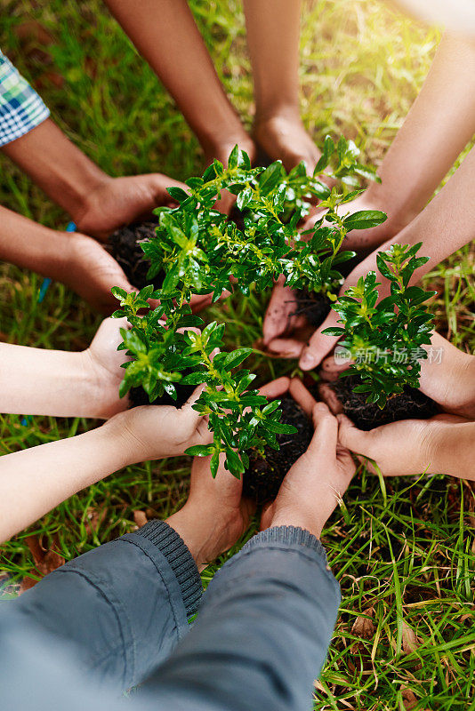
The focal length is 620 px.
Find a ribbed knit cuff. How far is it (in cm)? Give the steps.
Location: (176, 560)
Edges: (153, 519), (197, 609)
Apparent size = sqrt((197 - 153)**2 + (609 - 519)**2) = 100 px
True size ~ 10.0 cm
Depth = focal length * true size / apparent size = 620 * 10.0 / 100 = 62.0 cm
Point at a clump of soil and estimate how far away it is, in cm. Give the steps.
Location: (279, 459)
Edges: (253, 499), (303, 411)
Apparent size = sqrt((303 - 253)**2 + (499 - 411)**2) = 101 px
True size ~ 11.4 cm
Depth = focal length * true size / apparent size = 620 * 11.4 / 101 = 70.0 cm
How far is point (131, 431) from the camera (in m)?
0.66
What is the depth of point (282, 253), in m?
0.57
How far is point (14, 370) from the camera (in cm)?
64.5
